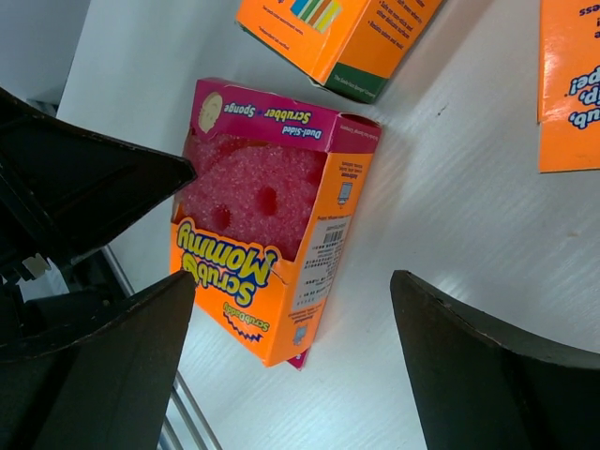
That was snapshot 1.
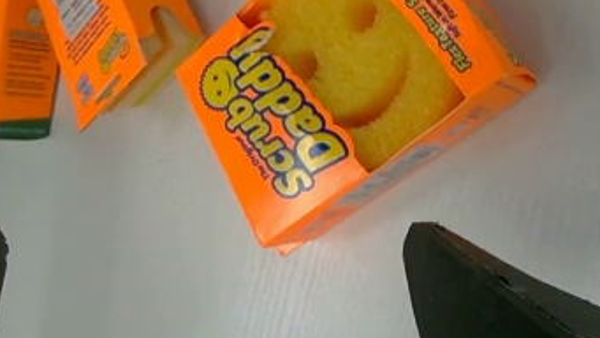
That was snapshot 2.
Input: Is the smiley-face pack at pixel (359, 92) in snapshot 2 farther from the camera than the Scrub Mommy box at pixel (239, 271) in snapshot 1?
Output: yes
